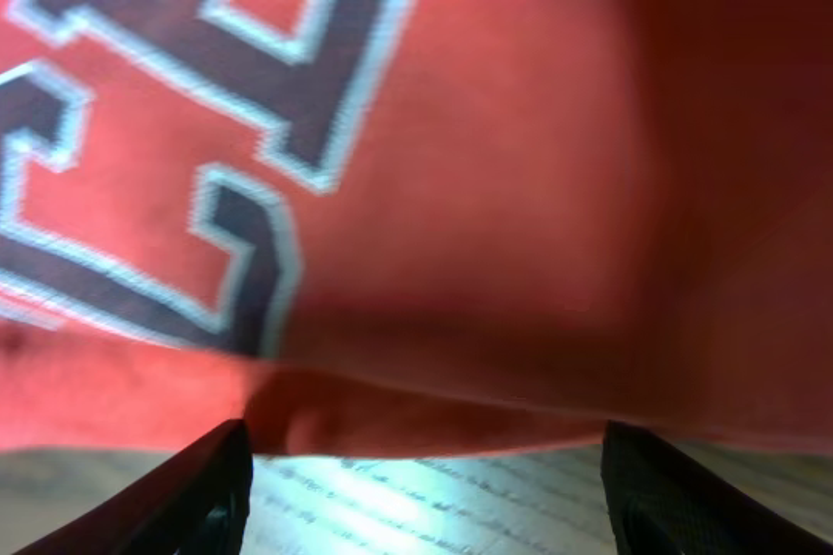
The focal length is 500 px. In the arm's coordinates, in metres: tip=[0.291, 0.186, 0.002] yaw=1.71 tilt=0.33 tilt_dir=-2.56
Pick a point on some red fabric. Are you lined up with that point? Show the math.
Red fabric: pixel (610, 244)
Spot straight below the gripper: (430, 431)
Gap right in the picture ≈ 0.033 m
Gap up in the picture ≈ 0.041 m
Picture right, in the arm's axes = (cos(yaw), sin(yaw)) = (cos(1.71), sin(1.71)) = (-0.139, 0.990)
Picture up, in the arm's axes = (-sin(yaw), cos(yaw)) = (-0.990, -0.139)
Move = gap right * picture right + gap up * picture up = 0.033 * (-0.139, 0.990) + 0.041 * (-0.990, -0.139) = (-0.045, 0.027) m
Goal = tip + move = (0.291, 0.186) + (-0.045, 0.027) = (0.246, 0.213) m
Length of the move = sqrt((-0.045)^2 + 0.027^2) = 0.052 m
Lined up (within 0.02 m)? 0.052 >= 0.02, so no
